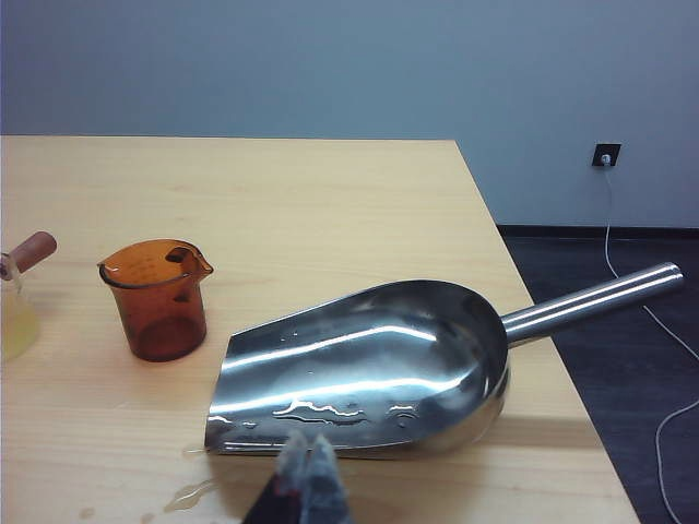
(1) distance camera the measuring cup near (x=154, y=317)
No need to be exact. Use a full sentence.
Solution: The distance from the camera to the measuring cup near (x=154, y=317) comes out to 30 cm.
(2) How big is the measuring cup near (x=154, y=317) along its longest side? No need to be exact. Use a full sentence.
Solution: In real life, the measuring cup near (x=154, y=317) is about 8 cm long.
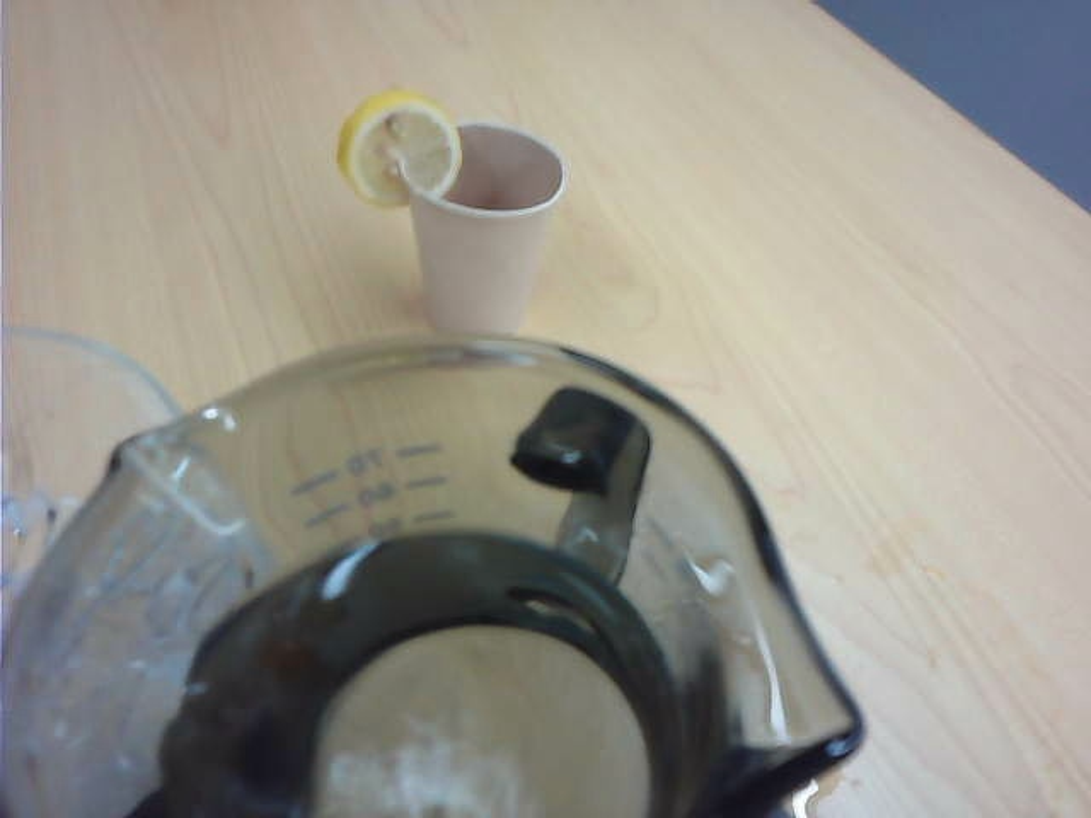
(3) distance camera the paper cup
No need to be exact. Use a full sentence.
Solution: The distance from the camera to the paper cup comes out to 34 cm.
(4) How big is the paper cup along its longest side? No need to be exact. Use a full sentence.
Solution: In real life, the paper cup is about 11 cm long.
